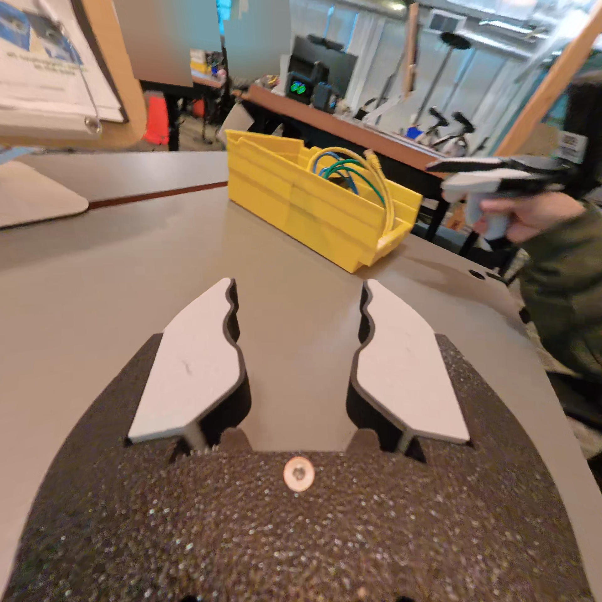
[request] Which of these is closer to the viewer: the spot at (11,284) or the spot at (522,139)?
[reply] the spot at (11,284)
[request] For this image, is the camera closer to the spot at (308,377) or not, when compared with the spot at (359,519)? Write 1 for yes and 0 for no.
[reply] 0
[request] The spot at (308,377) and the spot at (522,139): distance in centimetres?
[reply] around 403.3 cm
